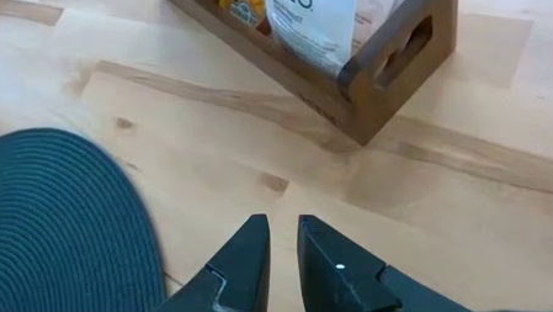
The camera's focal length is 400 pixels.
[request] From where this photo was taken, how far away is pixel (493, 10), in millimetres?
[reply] 240 millimetres
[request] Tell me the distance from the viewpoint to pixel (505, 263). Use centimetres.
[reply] 19.3 centimetres
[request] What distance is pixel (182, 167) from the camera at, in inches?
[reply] 11.1 inches
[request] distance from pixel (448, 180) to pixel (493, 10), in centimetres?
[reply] 10.6 centimetres
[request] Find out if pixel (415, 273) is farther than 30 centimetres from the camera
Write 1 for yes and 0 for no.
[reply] 0
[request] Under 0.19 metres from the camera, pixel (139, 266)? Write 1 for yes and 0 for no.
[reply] 0
